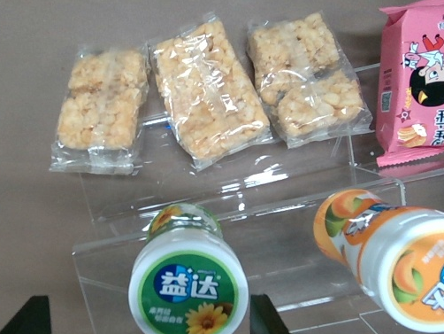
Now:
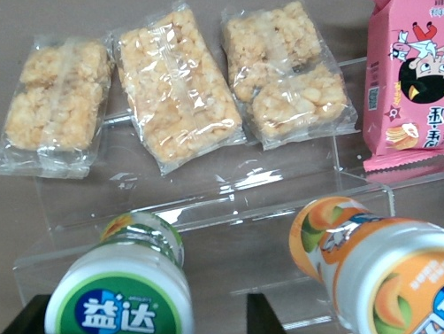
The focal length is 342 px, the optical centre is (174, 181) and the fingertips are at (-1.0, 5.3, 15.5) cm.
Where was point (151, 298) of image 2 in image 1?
[215, 271]
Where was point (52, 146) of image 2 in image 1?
[102, 146]
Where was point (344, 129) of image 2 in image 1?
[359, 129]
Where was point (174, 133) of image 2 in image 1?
[208, 133]
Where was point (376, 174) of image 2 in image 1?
[388, 168]
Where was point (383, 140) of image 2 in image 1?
[395, 139]
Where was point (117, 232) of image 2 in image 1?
[170, 220]
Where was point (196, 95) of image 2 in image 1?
[228, 99]
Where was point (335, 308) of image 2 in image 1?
[358, 281]
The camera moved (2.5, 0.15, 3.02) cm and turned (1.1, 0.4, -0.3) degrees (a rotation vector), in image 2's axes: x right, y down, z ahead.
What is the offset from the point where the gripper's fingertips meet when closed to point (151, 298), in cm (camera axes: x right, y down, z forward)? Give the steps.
In image 1: (215, 271)
Lens distortion: small
With the camera's turn undone = (215, 271) rotated by (-1.1, -0.4, 0.3) degrees = (212, 278)
Shift in x = 212 - 151 = 61 px
Pixels from centre = 212 - 174 = 38 px
Depth = (focal length * move right - pixels from centre * move ahead) / shift = (342 * 2.5 - 38 * 3.02) / 61 = (855 - 114.76) / 61 = 740.24 / 61 = 12.1 cm
Right of the camera = (x - centre x) * depth / focal length = (151 - 174) * 12.1 / 342 = -0.8 cm
Down from the camera = (y - centre y) * depth / focal length = (298 - 181) * 12.1 / 342 = 4.1 cm
Offset = (right, down, depth) - fingertips = (-0.8, 4.1, 12.1) - (-1.0, 5.3, 15.5) = (0.2, -1.2, -3.4) cm
Would the fingertips close on that exact spot? maybe
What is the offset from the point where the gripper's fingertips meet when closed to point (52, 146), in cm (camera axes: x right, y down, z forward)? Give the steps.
In image 1: (102, 146)
Lens distortion: small
With the camera's turn undone = (102, 146) rotated by (-1.1, -0.4, 0.3) degrees = (100, 152)
Shift in x = 100 - 52 = 48 px
Pixels from centre = 100 - 174 = -74 px
Depth = (focal length * move right - pixels from centre * move ahead) / shift = (342 * 2.5 - (-74) * 3.02) / 48 = (855 - (-223.48)) / 48 = 1078.48 / 48 = 22.5 cm
Right of the camera = (x - centre x) * depth / focal length = (52 - 174) * 22.5 / 342 = -8.0 cm
Down from the camera = (y - centre y) * depth / focal length = (146 - 181) * 22.5 / 342 = -2.3 cm
Offset = (right, down, depth) - fingertips = (-8.0, -2.3, 22.5) - (-1.0, 5.3, 15.5) = (-7.0, -7.6, 7.0) cm
Would the fingertips close on that exact spot? no
